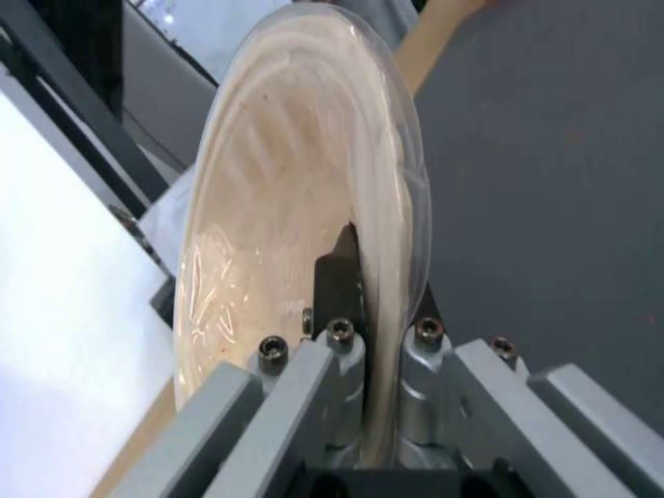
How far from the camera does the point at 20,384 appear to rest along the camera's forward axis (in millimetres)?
471

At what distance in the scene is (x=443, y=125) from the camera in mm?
398

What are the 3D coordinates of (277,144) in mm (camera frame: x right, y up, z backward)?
(-29, 44, -182)

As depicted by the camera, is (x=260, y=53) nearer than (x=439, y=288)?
Yes

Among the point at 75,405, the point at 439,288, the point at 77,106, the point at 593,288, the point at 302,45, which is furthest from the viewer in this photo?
the point at 77,106

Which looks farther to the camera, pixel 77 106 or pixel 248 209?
pixel 77 106

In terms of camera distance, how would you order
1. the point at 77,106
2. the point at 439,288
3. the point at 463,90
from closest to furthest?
the point at 439,288
the point at 463,90
the point at 77,106

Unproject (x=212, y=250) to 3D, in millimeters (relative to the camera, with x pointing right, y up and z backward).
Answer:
(-74, 1, -208)

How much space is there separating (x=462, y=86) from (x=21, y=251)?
630 millimetres

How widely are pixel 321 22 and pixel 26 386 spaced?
0.589m

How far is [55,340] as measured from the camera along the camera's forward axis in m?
0.490

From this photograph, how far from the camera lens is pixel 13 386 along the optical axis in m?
0.467

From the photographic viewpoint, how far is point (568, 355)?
0.163 metres

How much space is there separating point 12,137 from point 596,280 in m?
0.671

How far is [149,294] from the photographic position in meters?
0.552

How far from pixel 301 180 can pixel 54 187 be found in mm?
501

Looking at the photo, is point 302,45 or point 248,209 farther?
point 248,209

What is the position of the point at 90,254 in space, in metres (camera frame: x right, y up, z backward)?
(-0.371, -0.002, -0.511)

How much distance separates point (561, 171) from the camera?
231mm

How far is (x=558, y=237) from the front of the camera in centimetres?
20.4

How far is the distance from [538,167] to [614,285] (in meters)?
0.102

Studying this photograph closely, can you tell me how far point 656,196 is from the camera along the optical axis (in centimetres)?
17.8

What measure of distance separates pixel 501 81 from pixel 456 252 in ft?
0.650
